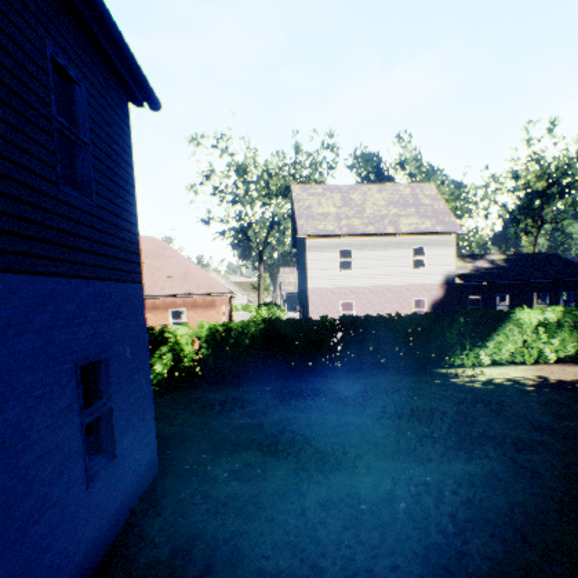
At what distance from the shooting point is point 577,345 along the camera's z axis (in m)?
16.2

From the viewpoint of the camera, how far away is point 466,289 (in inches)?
1174

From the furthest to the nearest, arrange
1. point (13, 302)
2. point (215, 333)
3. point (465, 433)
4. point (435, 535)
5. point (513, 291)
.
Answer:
point (513, 291) > point (215, 333) > point (465, 433) > point (435, 535) > point (13, 302)

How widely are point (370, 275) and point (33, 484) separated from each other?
26.7 metres

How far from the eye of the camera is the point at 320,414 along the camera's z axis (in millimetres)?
11406

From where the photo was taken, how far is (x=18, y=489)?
12.9 feet

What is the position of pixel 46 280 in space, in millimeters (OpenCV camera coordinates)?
(-2459, -54, 4803)

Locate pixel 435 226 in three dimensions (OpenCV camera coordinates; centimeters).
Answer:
(1010, -415, 3000)

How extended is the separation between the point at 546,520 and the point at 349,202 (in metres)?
28.8

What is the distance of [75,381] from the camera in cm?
522

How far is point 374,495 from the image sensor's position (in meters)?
6.56

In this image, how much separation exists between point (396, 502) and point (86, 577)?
164 inches

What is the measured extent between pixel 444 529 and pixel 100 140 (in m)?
7.20

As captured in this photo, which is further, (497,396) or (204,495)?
(497,396)

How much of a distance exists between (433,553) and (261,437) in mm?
5415

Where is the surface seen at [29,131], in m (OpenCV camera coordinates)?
(-2.52, -1.51, 4.79)

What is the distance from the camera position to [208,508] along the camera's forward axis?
660cm

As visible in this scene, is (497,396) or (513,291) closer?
(497,396)

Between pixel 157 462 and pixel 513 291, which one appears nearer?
pixel 157 462

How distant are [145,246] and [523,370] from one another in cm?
2636

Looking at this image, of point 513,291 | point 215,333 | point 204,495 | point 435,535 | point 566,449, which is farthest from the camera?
point 513,291

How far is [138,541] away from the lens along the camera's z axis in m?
5.81

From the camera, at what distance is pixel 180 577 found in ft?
16.2
